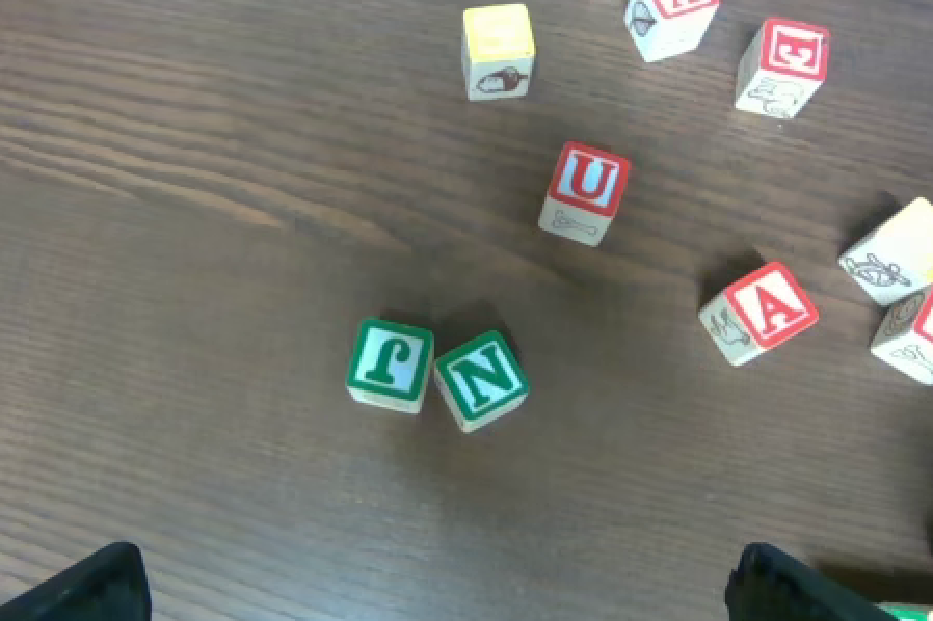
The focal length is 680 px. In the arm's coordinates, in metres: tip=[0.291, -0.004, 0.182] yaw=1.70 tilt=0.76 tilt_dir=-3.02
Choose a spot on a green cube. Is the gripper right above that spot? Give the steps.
Green cube: at (481, 376)
Spot straight below the gripper: (423, 564)
Gap right in the image ≈ 0.021 m
Gap up in the image ≈ 0.072 m
Image right, in the arm's axes = (cos(yaw), sin(yaw)) = (cos(1.70), sin(1.70)) = (-0.129, 0.992)
Image up, in the arm's axes = (-sin(yaw), cos(yaw)) = (-0.992, -0.129)
Move = gap right × image right + gap up × image up = 0.021 × (-0.129, 0.992) + 0.072 × (-0.992, -0.129) = (-0.074, 0.012) m
Goal = tip + move = (0.291, -0.004) + (-0.074, 0.012) = (0.217, 0.008) m
Distance to move = √((-0.074)² + 0.012²) = 0.075 m
Lined up (within 0.02 m)? 0.075 ≥ 0.02, so no
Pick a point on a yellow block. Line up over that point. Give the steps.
Yellow block: at (499, 40)
Spot straight below the gripper: (423, 564)
Gap right in the image ≈ 0.031 m
Gap up in the image ≈ 0.231 m
Image right, in the arm's axes = (cos(yaw), sin(yaw)) = (cos(1.70), sin(1.70)) = (-0.129, 0.992)
Image up, in the arm's axes = (-sin(yaw), cos(yaw)) = (-0.992, -0.129)
Move = gap right × image right + gap up × image up = 0.031 × (-0.129, 0.992) + 0.231 × (-0.992, -0.129) = (-0.233, 0.001) m
Goal = tip + move = (0.291, -0.004) + (-0.233, 0.001) = (0.058, -0.003) m
Distance to move = √((-0.233)² + 0.001²) = 0.233 m
Lined up before moving (within 0.02 m)? 0.233 ≥ 0.02, so no
